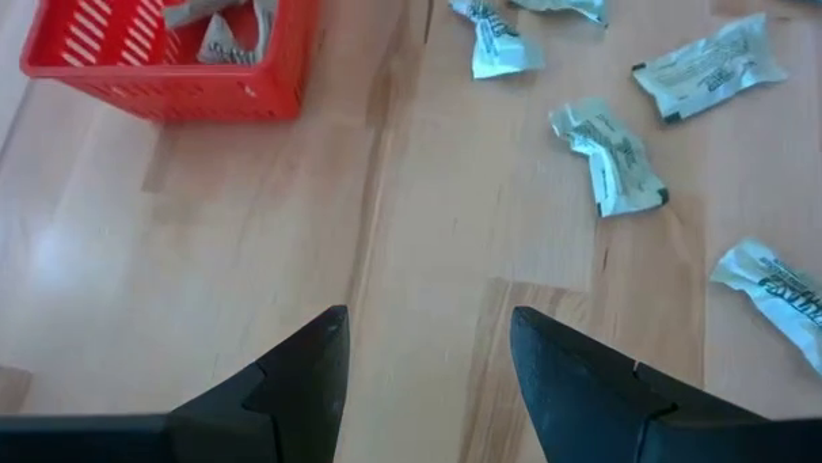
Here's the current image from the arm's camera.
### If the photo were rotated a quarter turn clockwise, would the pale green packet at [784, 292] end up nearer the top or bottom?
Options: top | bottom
bottom

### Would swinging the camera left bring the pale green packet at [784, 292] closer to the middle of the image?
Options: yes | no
no

